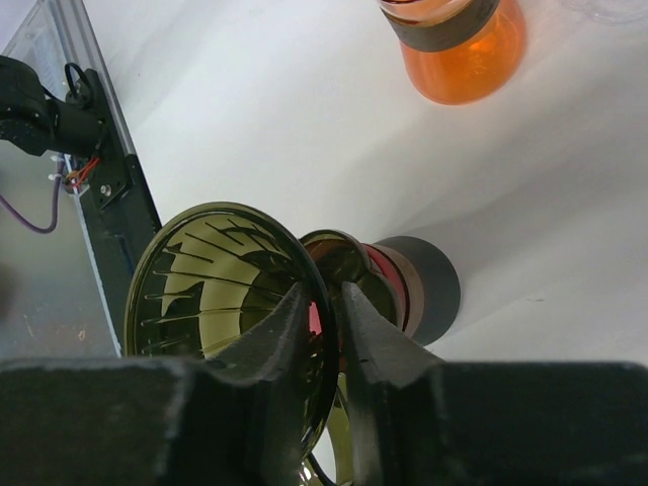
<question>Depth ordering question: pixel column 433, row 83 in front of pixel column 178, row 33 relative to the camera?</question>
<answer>Yes</answer>
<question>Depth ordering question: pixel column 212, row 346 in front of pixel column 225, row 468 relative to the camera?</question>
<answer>No</answer>
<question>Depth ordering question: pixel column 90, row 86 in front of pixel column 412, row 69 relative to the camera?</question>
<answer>No</answer>
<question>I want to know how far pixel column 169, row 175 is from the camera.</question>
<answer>About 47.1 cm</answer>
